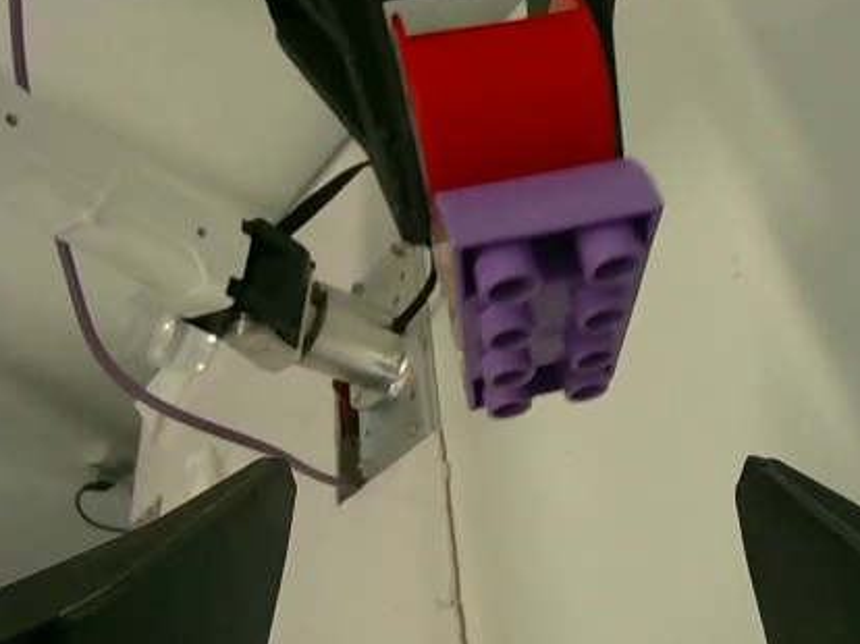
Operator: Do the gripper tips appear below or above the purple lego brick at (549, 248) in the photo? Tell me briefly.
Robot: In the photo, the gripper tips are below the purple lego brick at (549, 248).
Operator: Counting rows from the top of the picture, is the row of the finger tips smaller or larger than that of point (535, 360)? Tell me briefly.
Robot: The row number is larger for the finger tips.
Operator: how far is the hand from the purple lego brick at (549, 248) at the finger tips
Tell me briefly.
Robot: The purple lego brick at (549, 248) is located 0.045 m from the end effector's fingertips.
